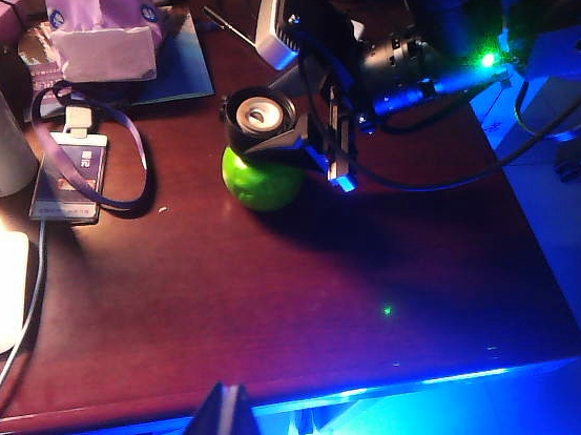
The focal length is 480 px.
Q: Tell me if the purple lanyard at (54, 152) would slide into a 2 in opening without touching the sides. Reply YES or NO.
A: NO
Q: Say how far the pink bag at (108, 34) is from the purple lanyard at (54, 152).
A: Estimated: 13 cm.
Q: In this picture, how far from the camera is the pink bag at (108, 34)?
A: Maybe 48 cm.
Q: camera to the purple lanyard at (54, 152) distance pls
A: Approximately 49 cm.
